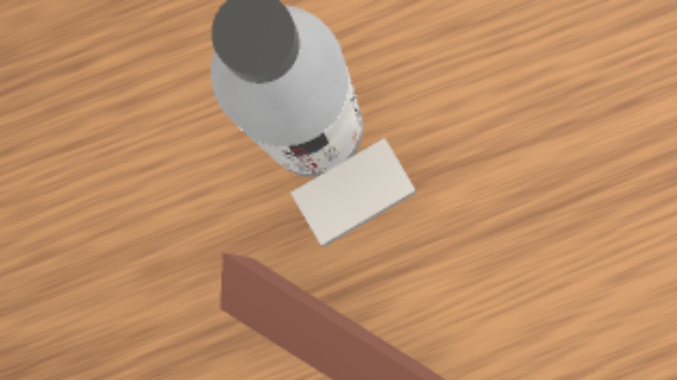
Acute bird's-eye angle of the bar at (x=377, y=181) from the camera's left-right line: 30°
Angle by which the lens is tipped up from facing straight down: 8°
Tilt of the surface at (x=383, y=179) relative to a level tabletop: 0°
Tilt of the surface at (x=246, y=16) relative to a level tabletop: 0°
